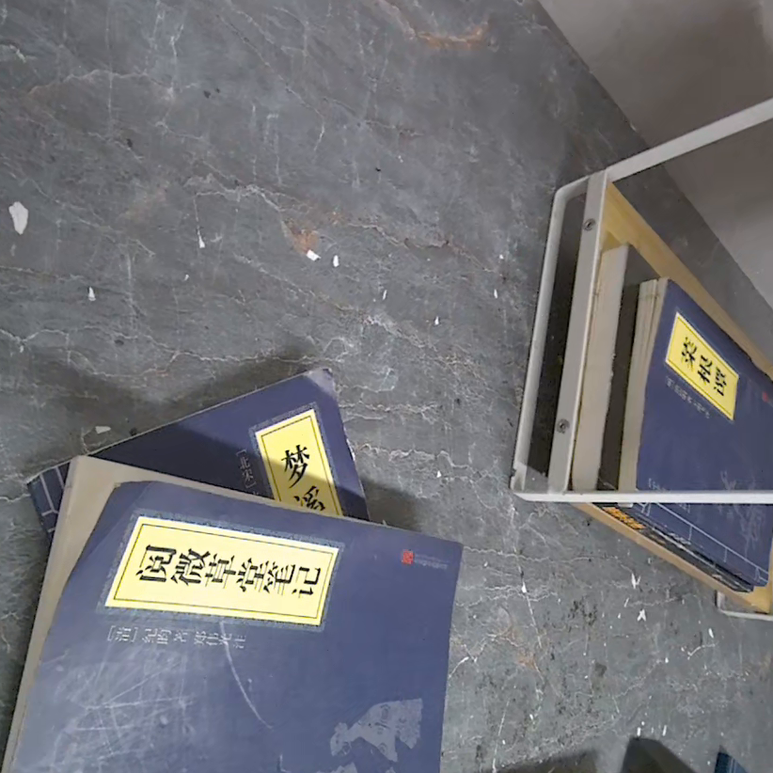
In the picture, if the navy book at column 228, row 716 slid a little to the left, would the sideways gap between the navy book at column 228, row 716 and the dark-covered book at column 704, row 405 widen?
yes
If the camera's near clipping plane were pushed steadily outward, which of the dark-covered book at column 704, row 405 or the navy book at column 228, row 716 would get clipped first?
the navy book
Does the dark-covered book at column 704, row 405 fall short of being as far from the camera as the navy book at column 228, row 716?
no
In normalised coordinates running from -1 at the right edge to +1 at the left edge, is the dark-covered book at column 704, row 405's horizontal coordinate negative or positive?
negative
